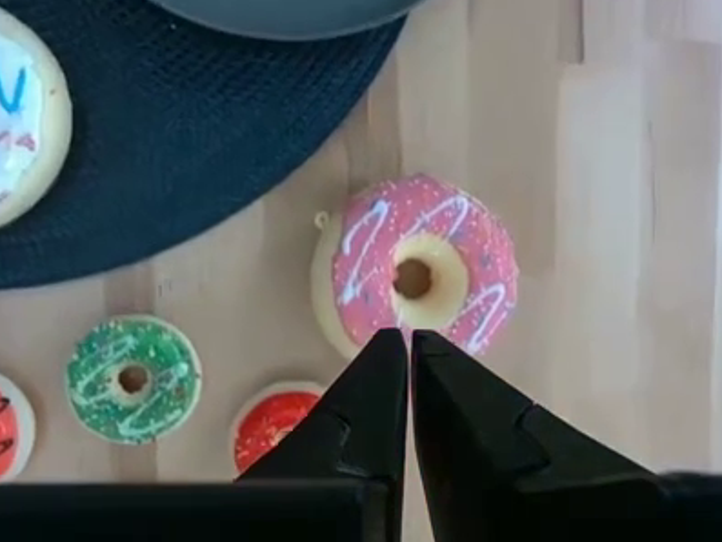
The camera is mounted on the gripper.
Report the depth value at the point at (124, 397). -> Approximately 22.6 cm.
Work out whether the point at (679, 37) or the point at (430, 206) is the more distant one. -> The point at (679, 37) is the farther one.
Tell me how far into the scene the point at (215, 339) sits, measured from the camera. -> 24.5 cm.
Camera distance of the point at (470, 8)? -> Somewhere near 25.6 cm.
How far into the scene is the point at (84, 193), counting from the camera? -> 23.0 cm.
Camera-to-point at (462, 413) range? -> Maybe 7.6 cm.
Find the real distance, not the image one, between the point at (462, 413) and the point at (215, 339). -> The distance is about 18.5 cm.
